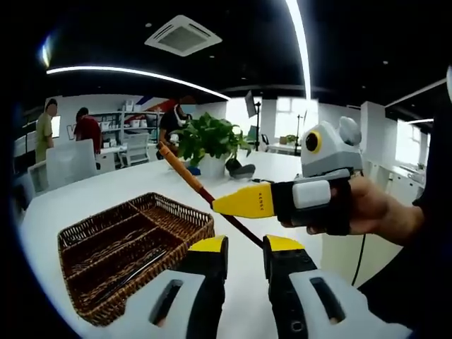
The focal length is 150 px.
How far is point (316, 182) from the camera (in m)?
0.107
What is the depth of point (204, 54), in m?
2.160
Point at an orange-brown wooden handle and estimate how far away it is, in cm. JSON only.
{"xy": [176, 164], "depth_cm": 12.5}
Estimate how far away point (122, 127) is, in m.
2.983
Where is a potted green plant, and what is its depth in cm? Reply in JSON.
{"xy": [209, 140], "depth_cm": 63.5}
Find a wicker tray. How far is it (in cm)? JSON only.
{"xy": [121, 248], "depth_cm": 17.6}
